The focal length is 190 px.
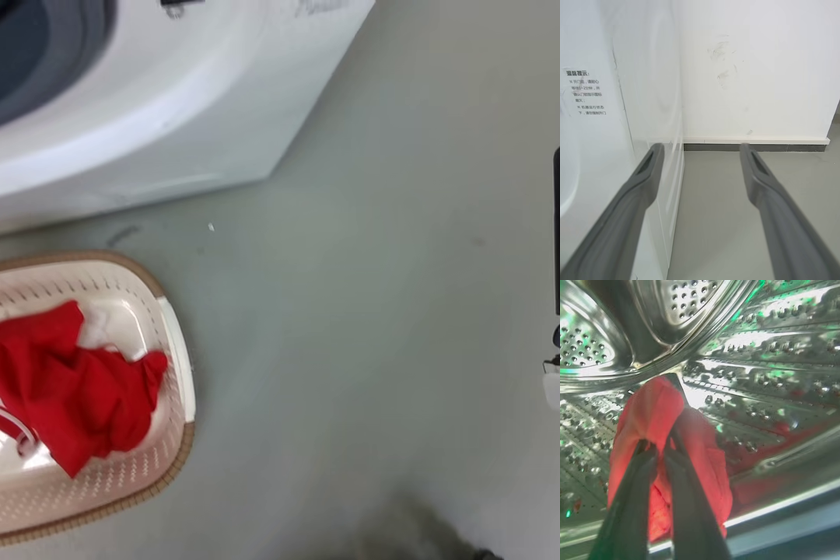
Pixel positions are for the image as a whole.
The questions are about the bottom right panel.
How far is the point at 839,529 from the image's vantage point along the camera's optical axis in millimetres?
129

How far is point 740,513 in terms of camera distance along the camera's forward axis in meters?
0.148

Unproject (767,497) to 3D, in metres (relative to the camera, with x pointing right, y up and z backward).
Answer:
(0.047, -0.056, -0.149)

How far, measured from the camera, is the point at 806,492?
141 mm

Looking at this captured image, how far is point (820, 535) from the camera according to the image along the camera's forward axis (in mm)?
132

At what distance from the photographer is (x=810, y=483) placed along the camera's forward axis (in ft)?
0.469

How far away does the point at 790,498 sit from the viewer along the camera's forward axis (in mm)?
143

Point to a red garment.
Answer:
[653,408]

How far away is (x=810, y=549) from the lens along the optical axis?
5.13 inches

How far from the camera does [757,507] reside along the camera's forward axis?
148 millimetres

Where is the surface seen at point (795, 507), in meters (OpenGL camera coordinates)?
(0.063, -0.058, -0.141)

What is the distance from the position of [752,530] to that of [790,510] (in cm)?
2.9
